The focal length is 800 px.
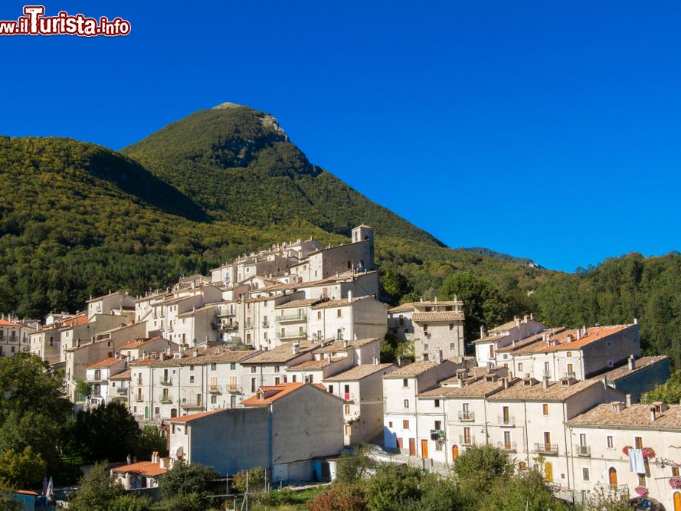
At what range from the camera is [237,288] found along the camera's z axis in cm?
7709

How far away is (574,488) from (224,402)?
89.4 feet

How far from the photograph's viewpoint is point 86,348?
75611 mm

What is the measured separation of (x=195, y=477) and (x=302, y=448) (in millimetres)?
8308

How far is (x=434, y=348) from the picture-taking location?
204 ft

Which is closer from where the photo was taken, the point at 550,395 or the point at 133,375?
the point at 550,395

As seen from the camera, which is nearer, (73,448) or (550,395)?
(550,395)

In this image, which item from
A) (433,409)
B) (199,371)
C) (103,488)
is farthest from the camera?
(199,371)

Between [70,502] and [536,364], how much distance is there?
29.5 metres

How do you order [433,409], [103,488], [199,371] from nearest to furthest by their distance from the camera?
[103,488] → [433,409] → [199,371]

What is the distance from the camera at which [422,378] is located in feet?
164

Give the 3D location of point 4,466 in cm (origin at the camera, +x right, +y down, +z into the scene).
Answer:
(-1908, 1196, 4563)

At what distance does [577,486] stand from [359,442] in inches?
613

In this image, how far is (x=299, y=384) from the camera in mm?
50405

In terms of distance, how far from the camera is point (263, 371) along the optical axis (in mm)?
56806

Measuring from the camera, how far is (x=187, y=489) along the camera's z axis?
1655 inches

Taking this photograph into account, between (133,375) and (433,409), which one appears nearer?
(433,409)

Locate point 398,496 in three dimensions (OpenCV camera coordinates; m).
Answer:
(2.83, 11.74, 38.73)

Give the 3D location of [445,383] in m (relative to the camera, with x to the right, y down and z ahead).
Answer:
(6.66, 8.12, 50.47)

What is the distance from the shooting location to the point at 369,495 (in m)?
39.1

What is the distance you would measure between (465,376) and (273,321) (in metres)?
22.9

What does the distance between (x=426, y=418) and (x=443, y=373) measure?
4.16 m

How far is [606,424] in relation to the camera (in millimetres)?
39371
